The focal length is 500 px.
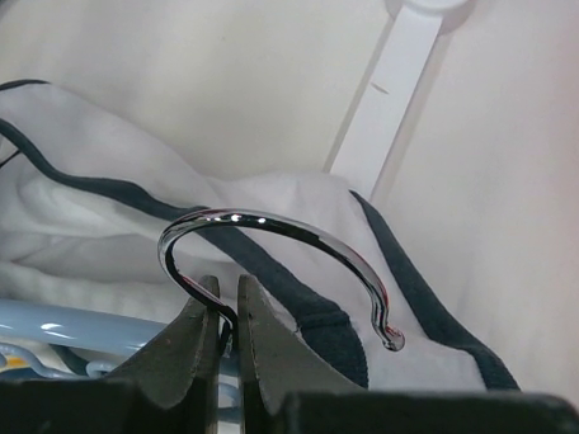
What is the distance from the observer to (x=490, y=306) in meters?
0.311

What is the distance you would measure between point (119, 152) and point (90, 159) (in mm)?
17

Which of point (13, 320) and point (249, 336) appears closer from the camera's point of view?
point (249, 336)

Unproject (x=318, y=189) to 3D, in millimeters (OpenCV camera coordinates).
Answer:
(15, -15, 278)

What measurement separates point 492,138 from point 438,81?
0.170ft

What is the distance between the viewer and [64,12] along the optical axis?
14.37 inches

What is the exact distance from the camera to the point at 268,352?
0.293ft

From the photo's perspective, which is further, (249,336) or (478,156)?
(478,156)

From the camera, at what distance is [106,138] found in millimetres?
285

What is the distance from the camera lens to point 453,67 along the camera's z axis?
0.348 metres

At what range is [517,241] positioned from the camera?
320 mm

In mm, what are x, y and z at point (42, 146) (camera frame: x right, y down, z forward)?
(-143, -41, 277)

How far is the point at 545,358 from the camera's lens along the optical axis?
0.996 feet

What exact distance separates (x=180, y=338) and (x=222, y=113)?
0.878 feet

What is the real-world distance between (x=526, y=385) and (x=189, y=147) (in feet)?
0.836

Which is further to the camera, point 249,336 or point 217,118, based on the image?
point 217,118

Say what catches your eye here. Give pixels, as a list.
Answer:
- metal hook (281, 226)

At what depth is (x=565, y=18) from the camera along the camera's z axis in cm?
35.6
